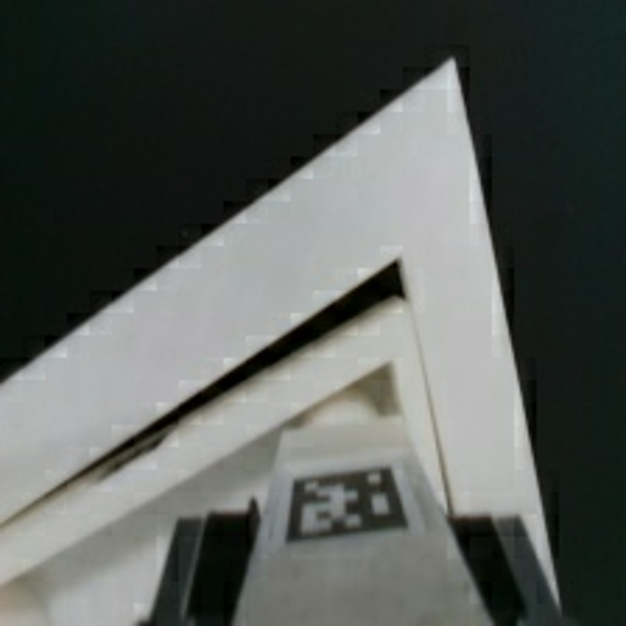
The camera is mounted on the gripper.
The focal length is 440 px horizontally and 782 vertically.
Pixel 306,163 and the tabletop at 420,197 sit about 42 mm from each other.
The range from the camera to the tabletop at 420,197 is 105 mm.
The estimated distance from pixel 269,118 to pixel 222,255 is 36 mm.
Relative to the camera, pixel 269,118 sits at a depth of 134 mm.
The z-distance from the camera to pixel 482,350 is 107 mm.
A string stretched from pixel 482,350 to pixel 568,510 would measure 58 mm.
